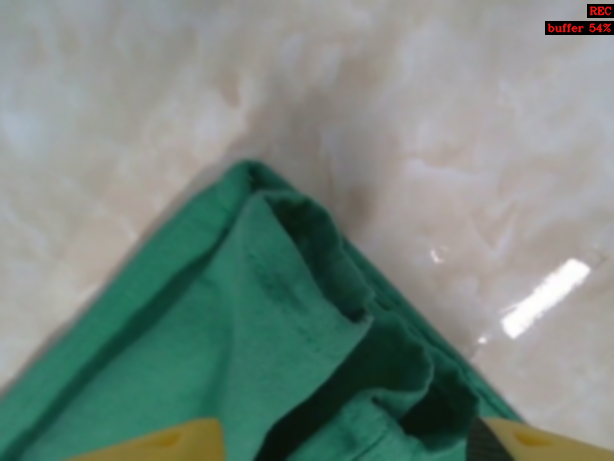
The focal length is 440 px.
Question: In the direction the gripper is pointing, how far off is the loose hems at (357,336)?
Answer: 37 millimetres

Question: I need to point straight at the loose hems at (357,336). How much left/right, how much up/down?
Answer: right by 3 millimetres, up by 1 millimetre

